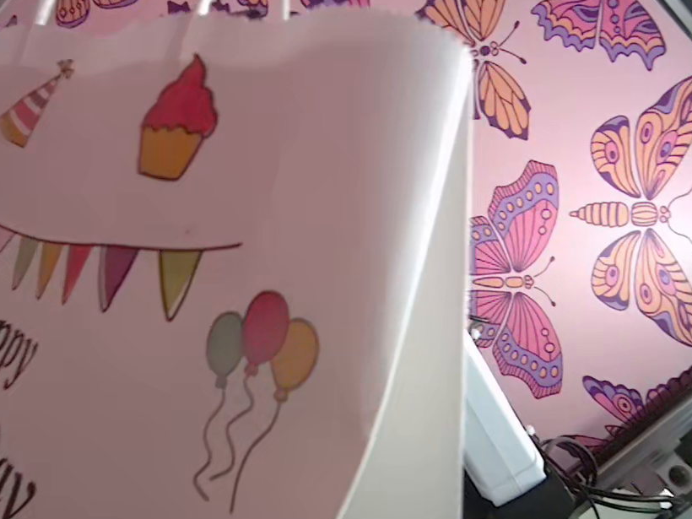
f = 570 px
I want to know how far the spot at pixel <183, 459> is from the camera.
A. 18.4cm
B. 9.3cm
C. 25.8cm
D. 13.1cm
B. 9.3cm
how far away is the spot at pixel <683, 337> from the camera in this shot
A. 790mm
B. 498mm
A. 790mm
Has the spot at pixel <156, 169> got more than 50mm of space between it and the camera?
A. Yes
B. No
A. Yes
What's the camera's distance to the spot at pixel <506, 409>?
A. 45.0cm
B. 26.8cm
A. 45.0cm
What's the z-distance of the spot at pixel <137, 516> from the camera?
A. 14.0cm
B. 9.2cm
B. 9.2cm
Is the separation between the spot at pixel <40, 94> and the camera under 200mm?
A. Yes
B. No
A. Yes
